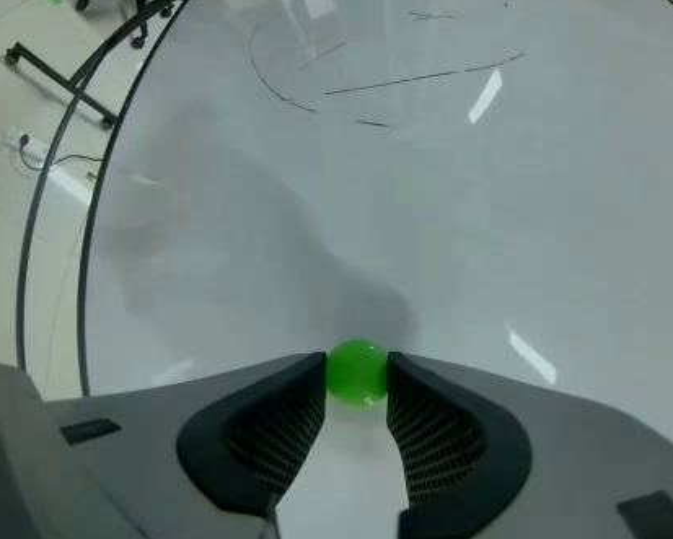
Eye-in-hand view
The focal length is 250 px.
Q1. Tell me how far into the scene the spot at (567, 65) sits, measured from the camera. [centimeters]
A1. The depth is 9.5 cm.

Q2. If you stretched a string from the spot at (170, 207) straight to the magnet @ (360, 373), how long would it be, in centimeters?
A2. They're about 18.8 cm apart.

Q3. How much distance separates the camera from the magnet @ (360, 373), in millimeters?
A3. The magnet @ (360, 373) sits about 108 mm away.

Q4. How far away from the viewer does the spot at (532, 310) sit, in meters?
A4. About 0.102 m.

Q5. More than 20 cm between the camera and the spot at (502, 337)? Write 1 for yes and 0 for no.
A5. 0

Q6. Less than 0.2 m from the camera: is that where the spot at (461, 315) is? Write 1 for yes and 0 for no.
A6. 1

